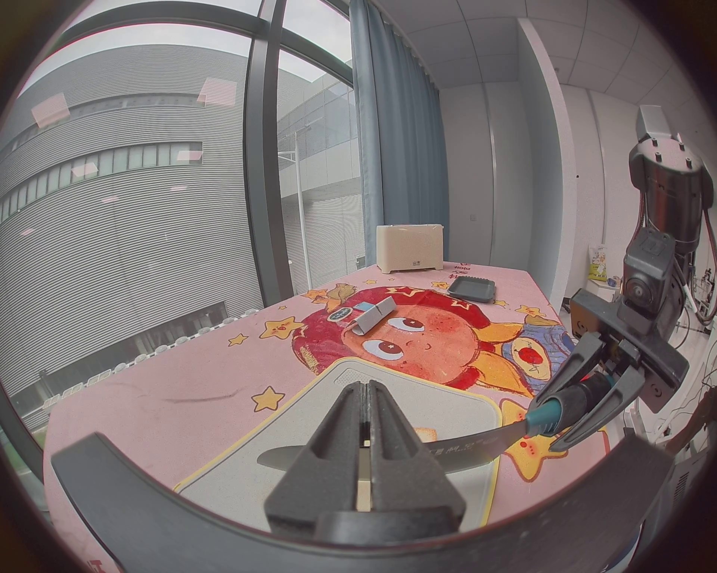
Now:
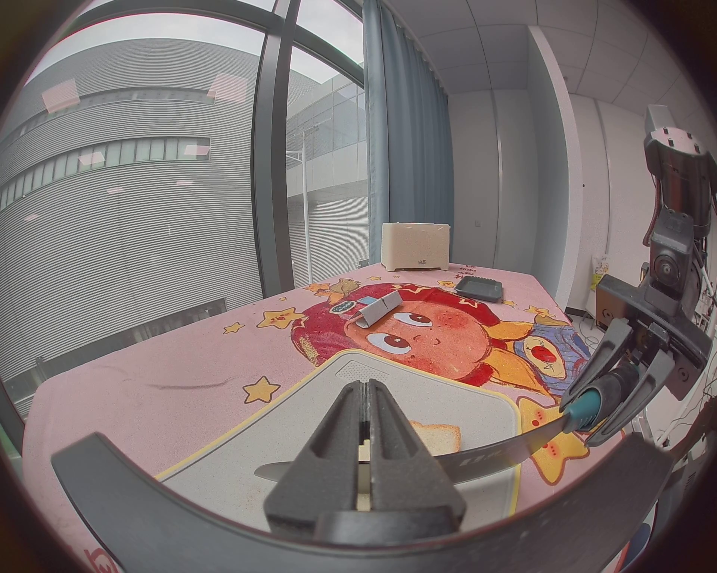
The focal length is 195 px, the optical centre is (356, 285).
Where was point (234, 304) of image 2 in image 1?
[233, 307]
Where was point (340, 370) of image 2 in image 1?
[338, 378]
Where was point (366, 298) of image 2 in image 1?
[362, 304]
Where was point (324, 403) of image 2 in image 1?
[324, 409]
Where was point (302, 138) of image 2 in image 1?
[294, 138]
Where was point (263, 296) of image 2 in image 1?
[263, 299]
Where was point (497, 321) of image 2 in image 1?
[488, 323]
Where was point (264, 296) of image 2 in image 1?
[263, 300]
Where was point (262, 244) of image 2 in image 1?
[260, 251]
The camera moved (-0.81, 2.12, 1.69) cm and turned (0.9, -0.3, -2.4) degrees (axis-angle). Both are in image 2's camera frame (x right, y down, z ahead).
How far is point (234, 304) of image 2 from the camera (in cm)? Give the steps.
Match in image 1: (233, 307)
Lens distortion: too large to triangulate
Depth by eye ~ 74.1 cm
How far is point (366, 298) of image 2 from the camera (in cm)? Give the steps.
Match in image 1: (362, 304)
Lens distortion: small
Without the rotation = (362, 304) rotated by (-0.9, 0.3, 2.4) degrees = (362, 307)
Disparity in y = 307 - 298 = 9 px, too small to triangulate
Depth by eye ~ 40.9 cm
